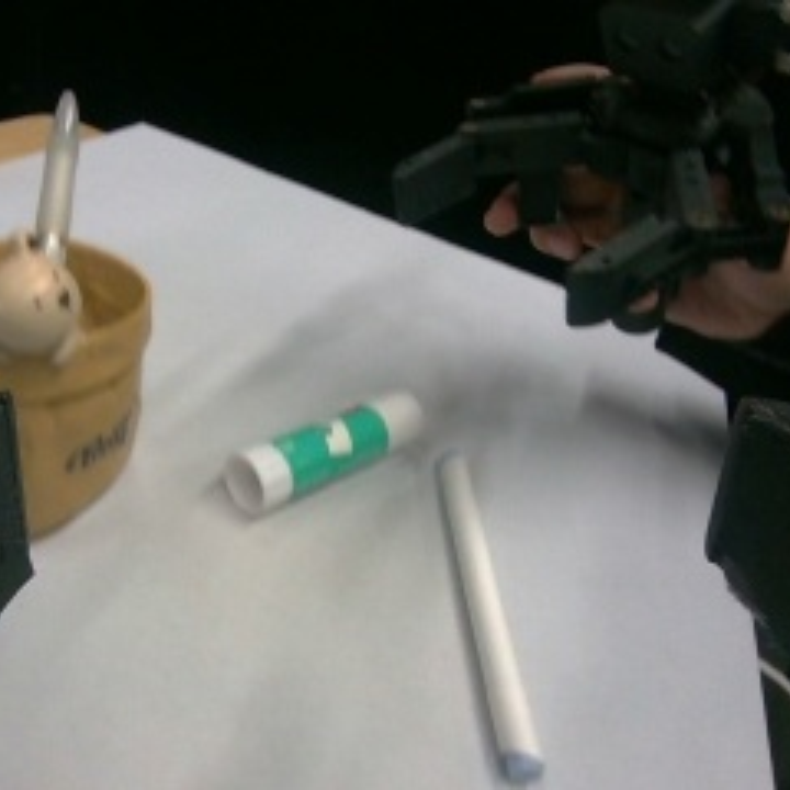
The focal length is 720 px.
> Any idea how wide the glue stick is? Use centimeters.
It's about 2.3 centimeters across.
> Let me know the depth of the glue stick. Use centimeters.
Roughly 27.3 centimeters.
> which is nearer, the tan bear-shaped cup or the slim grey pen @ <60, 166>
The tan bear-shaped cup is nearer.
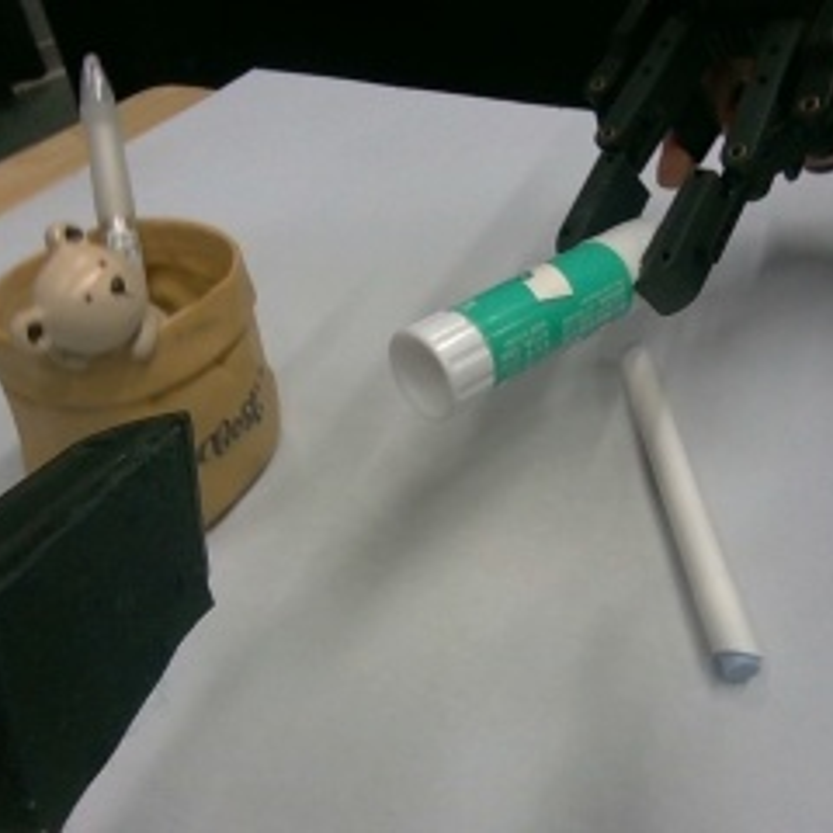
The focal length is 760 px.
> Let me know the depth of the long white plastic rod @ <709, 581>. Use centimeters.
Roughly 22.4 centimeters.
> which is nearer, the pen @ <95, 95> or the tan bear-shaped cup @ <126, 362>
The tan bear-shaped cup is nearer.
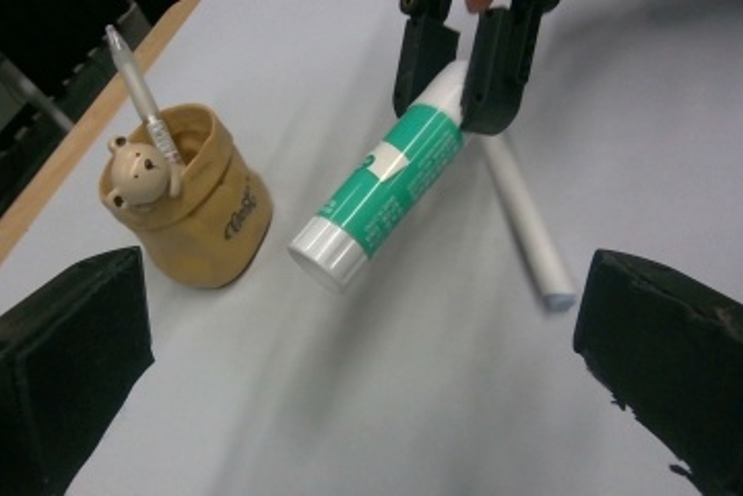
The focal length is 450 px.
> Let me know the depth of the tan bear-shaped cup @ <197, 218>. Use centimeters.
Roughly 23.4 centimeters.
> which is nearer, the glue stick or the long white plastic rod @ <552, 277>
The glue stick is nearer.
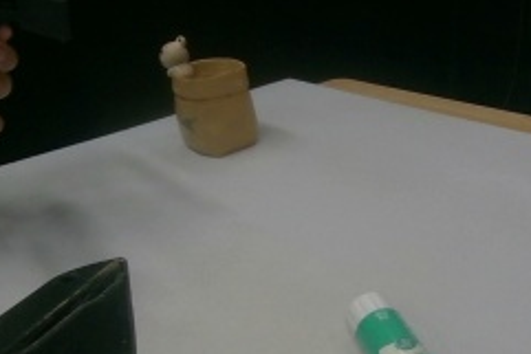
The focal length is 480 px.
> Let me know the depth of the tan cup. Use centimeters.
Roughly 44.9 centimeters.
